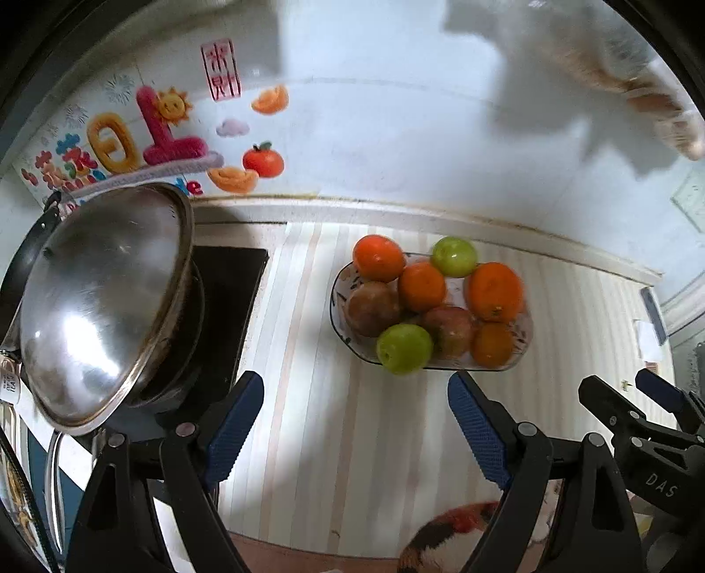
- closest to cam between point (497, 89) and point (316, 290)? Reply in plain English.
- Point (497, 89), I think.
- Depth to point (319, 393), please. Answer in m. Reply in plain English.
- That's 0.306 metres.
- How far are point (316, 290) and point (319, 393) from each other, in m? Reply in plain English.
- approx 0.139 metres
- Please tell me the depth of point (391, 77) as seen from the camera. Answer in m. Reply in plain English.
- I'd say 0.211 metres.
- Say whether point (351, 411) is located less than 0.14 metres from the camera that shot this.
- No.
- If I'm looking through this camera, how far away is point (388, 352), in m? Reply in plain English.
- The camera is 0.261 metres from point (388, 352).
